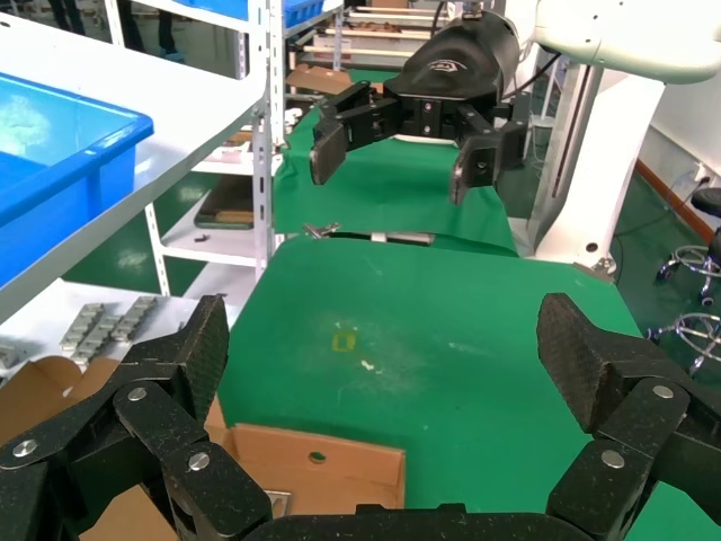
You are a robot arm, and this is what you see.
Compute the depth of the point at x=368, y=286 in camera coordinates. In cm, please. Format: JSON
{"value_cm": 80.2}
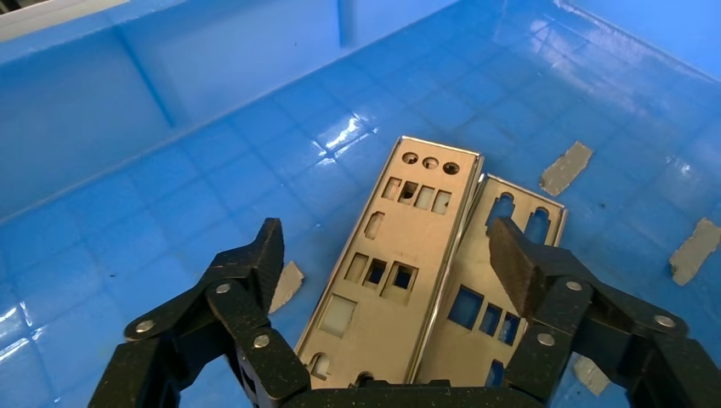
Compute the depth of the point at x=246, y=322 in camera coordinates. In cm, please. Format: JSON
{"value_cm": 9.7}
